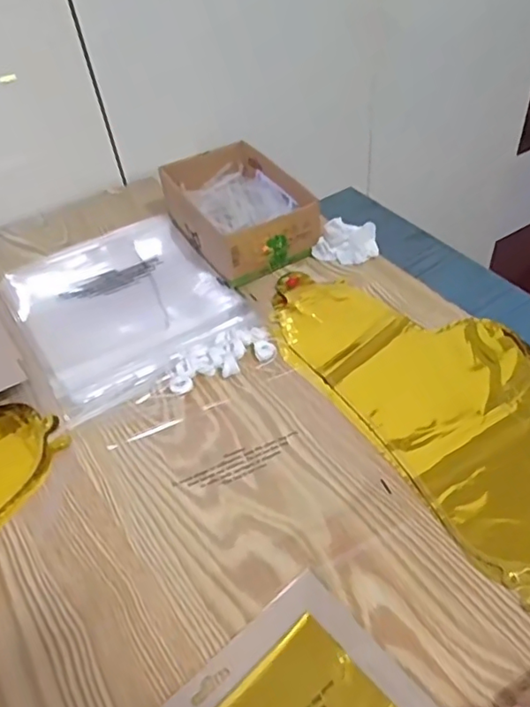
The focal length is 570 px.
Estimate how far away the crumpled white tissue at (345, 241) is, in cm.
67.2
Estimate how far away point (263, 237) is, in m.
0.65
